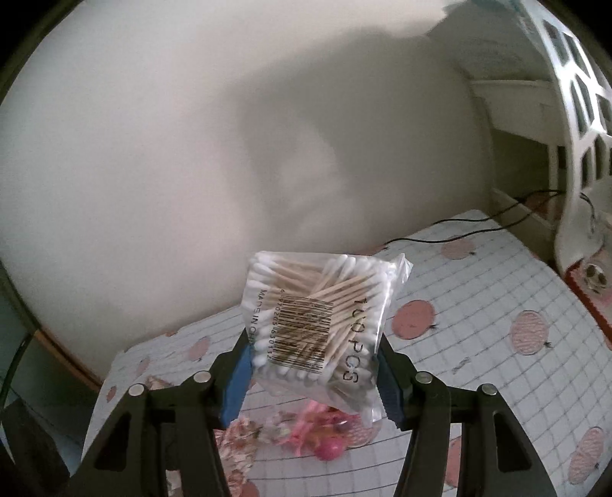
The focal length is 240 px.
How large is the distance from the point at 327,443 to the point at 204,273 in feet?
1.577

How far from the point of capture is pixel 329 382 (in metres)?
0.097

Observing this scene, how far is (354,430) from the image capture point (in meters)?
0.233

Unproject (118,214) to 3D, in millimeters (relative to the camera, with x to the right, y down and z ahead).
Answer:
(-476, -137, 434)

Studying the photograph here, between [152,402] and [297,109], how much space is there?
17.84 inches

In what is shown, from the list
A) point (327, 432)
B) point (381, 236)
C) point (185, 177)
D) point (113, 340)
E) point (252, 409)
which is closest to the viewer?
point (327, 432)

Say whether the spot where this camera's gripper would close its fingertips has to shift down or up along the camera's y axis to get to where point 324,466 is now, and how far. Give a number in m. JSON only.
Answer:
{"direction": "down", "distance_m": 0.198}

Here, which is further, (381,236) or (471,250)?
(381,236)

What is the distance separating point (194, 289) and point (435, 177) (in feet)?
2.144

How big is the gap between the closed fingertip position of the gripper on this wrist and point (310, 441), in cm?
17.4

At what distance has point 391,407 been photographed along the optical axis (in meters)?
0.071

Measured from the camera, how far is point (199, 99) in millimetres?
323

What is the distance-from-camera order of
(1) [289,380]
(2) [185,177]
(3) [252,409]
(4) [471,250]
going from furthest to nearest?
1. (2) [185,177]
2. (4) [471,250]
3. (3) [252,409]
4. (1) [289,380]

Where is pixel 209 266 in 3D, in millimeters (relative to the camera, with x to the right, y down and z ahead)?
(-244, -7, 538)

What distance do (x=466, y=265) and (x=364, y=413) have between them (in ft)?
1.123

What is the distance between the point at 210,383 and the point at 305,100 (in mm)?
445

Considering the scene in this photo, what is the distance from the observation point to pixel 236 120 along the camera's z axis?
0.360 meters

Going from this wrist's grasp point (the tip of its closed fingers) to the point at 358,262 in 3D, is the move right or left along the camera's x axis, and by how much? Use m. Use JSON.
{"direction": "right", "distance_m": 0.021}

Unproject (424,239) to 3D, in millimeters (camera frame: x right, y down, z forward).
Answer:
(231, -60, 432)

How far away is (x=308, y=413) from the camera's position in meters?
0.252

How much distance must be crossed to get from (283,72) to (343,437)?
0.570m

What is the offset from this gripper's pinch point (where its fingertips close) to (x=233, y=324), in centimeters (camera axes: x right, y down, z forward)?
(-16.8, 8.4, 36.3)

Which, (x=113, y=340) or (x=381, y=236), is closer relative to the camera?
(x=381, y=236)

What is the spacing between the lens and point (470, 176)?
0.430 metres

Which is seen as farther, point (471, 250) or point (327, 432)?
point (471, 250)

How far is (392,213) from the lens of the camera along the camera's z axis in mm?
488

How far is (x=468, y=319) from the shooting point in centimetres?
27.1
